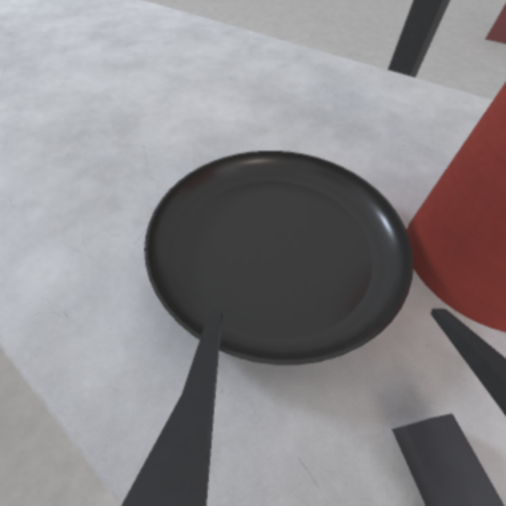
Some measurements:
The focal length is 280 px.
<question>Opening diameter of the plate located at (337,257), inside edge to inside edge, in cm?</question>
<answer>17.7 cm</answer>
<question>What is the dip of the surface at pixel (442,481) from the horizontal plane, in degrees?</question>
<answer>0°</answer>
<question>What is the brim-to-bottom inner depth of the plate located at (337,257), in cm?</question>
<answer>1.8 cm</answer>
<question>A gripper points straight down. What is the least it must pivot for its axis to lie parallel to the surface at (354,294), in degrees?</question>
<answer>89°</answer>
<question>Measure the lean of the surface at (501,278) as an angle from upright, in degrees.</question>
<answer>1°</answer>
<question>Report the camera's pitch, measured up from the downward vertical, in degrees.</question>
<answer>35°</answer>
